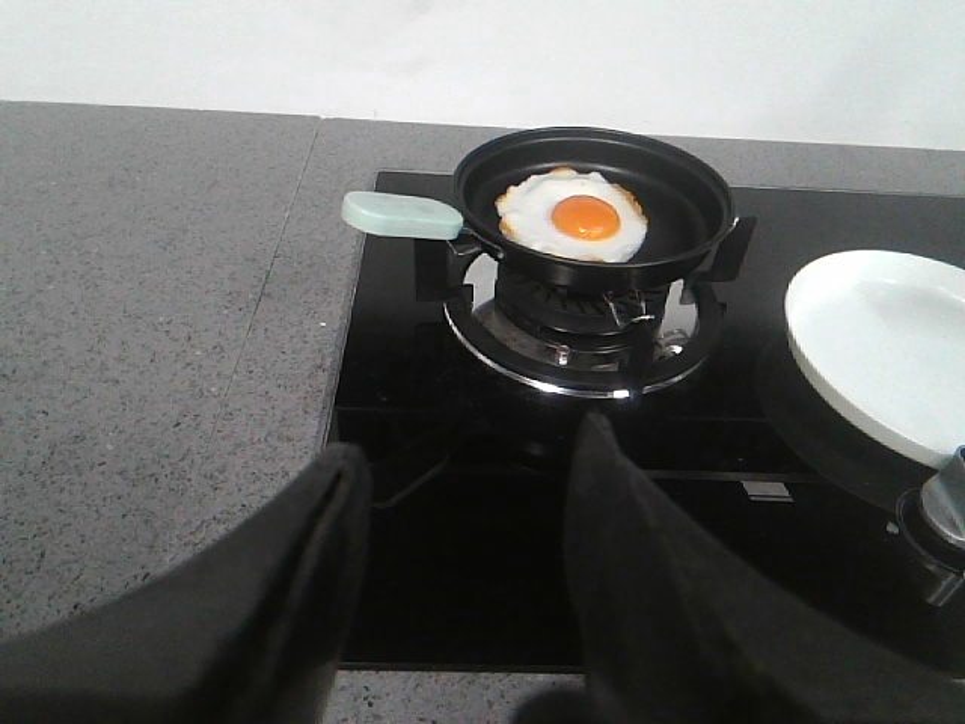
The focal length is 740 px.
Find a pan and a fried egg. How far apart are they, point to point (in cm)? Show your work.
Pan: at (685, 196), depth ≈ 46.2 cm
Fried egg: at (564, 211), depth ≈ 43.5 cm
Offset across the image ≈ 7.9 cm
Depth offset = 46.2 − 43.5 = 2.7 cm
Straight-line distance = √(offset across the image² + depth offset²) = √(7.9² + 2.7²) = 8.3 cm
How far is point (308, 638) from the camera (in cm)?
8.8
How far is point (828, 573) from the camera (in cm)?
34.5
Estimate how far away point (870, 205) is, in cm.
61.4
